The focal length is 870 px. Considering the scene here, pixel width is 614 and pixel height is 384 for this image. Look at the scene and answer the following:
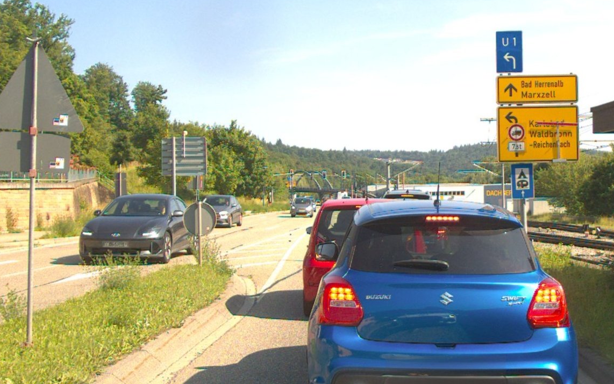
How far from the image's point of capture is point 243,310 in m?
11.7

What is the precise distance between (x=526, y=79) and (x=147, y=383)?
13.9 m

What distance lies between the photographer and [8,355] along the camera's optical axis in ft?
23.6

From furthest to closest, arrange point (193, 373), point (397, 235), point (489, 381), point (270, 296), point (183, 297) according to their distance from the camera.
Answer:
point (270, 296) → point (183, 297) → point (193, 373) → point (397, 235) → point (489, 381)

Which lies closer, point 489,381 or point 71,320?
point 489,381

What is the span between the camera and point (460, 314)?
517 cm

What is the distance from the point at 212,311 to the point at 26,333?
2.65 m

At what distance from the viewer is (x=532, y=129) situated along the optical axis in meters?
18.9

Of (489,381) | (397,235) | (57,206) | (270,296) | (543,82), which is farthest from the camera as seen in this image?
(57,206)

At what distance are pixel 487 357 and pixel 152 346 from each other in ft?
12.8

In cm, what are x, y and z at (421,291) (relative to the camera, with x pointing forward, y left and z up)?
(522, -70, -57)

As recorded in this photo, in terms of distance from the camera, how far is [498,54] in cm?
1909

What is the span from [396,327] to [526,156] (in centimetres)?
1448

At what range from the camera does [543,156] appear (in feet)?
62.0

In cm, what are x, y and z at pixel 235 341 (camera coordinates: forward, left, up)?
(930, 75, -152)

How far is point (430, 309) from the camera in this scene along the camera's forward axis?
516 cm

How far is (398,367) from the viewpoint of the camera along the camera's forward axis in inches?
201

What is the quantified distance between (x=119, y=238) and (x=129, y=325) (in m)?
10.7

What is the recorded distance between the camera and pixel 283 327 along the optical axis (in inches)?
408

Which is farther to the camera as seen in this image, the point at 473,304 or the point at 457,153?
the point at 457,153

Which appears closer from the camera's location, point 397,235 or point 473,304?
point 473,304

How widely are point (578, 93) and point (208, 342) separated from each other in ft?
41.2

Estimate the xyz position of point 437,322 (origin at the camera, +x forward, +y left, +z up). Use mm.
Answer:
(5171, -782, -748)
